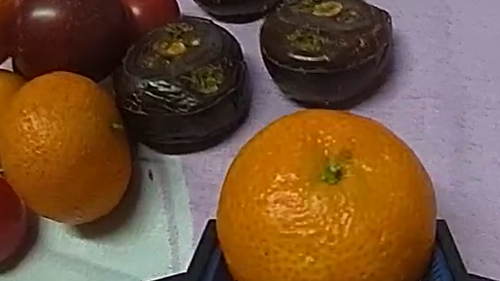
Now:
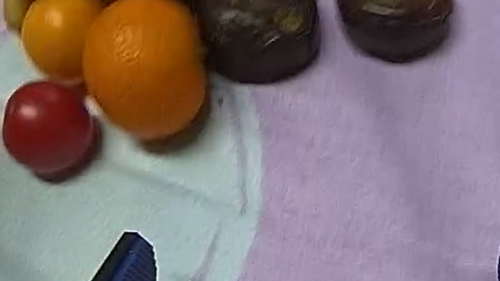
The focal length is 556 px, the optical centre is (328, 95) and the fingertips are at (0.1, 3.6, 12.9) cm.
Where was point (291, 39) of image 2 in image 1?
[213, 102]
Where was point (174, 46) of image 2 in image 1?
[84, 126]
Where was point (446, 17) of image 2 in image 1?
[384, 52]
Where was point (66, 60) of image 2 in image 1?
out of view
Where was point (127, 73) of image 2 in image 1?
[37, 161]
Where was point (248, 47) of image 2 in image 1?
[167, 115]
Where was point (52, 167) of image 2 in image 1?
out of view
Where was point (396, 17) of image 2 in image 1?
[322, 63]
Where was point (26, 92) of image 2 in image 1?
out of view
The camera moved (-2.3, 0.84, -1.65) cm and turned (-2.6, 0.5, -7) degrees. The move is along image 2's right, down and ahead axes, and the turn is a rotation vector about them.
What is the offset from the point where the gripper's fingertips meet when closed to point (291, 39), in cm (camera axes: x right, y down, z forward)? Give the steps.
In image 1: (213, 102)
Lens distortion: small
Corrected for the turn = (213, 102) rotated by (2.6, -0.5, 7) degrees = (209, 62)
Disparity in x = 209 - 291 = -82 px
Pixels from centre = 209 - 328 = -119 px
Depth = (focal length * move right - pixels from centre * move ahead) / disparity = (556 * (-2.3) - (-119) * (-1.65)) / (-82) = (-1278.8 - 196.35) / (-82) = -1475.15 / (-82) = 18.0 cm
Right of the camera = (x - centre x) * depth / focal length = (291 - 328) * 18.0 / 556 = -1.2 cm
Down from the camera = (y - centre y) * depth / focal length = (39 - 95) * 18.0 / 556 = -1.8 cm
From the fingertips = (right, down, depth) - fingertips = (-1.2, -1.8, 18.0) - (0.1, 3.6, 12.9) = (-1.3, -5.4, 5.1) cm
Between the fingers? no
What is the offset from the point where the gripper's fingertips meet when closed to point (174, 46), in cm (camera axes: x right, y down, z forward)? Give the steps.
In image 1: (84, 126)
Lens distortion: too large to triangulate
Depth ~ 15.3 cm
Right of the camera ~ -4.4 cm
Down from the camera ~ -1.4 cm
From the fingertips = (right, down, depth) - fingertips = (-4.4, -1.4, 15.3) - (0.1, 3.6, 12.9) = (-4.5, -5.0, 2.4) cm
Between the fingers? no
